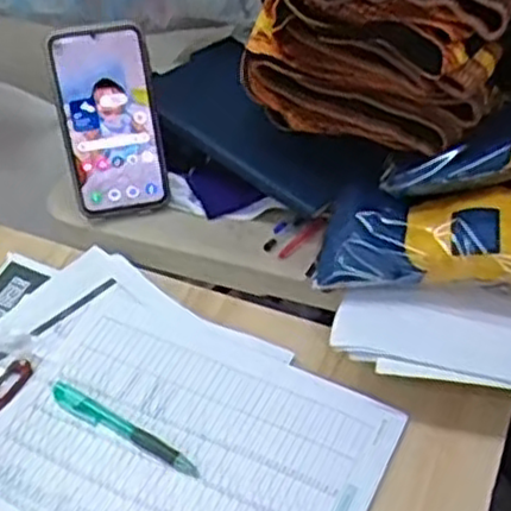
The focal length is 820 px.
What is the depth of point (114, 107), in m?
0.70
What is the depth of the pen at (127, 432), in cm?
61.8
